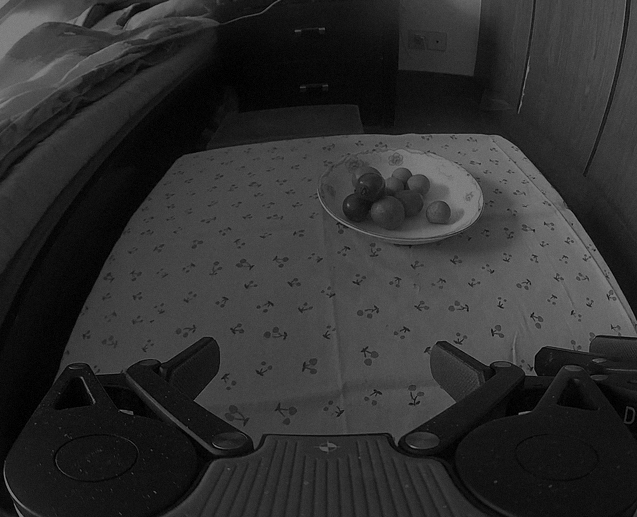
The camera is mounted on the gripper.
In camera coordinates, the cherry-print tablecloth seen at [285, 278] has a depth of 31.4 centimetres.
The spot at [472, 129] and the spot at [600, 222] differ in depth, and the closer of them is the spot at [600, 222].
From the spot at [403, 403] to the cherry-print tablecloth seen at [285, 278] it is 15.9 centimetres.
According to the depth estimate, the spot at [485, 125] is 113.3 centimetres from the camera.
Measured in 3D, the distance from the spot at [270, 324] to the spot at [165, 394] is 20.1 centimetres.
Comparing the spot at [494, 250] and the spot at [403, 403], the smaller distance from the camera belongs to the spot at [403, 403].
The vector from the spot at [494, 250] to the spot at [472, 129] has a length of 100.8 centimetres.
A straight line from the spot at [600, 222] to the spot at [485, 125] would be 67.5 centimetres long.
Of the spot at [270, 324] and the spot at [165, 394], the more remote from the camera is the spot at [270, 324].
